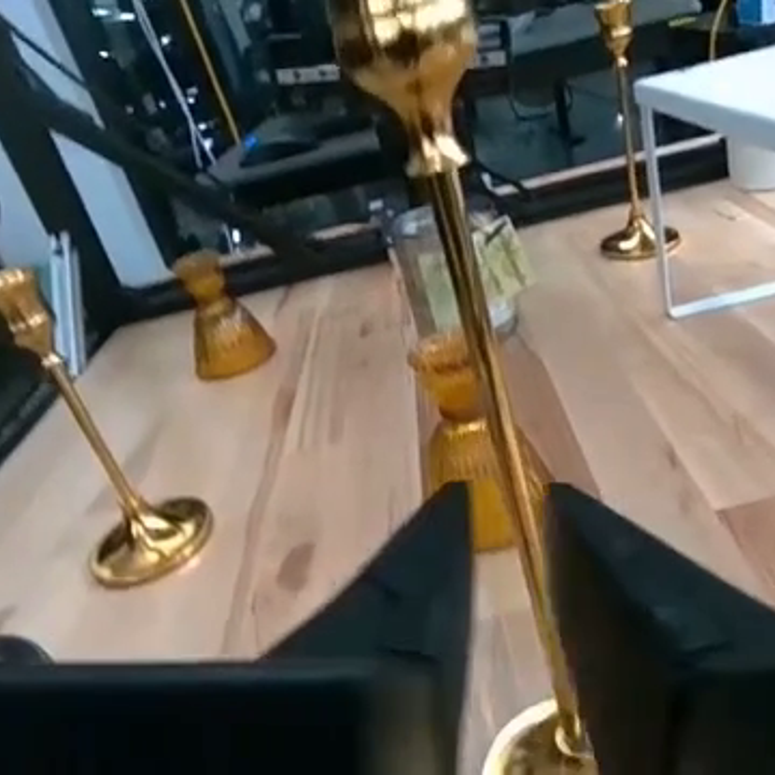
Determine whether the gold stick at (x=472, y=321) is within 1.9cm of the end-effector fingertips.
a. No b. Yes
a
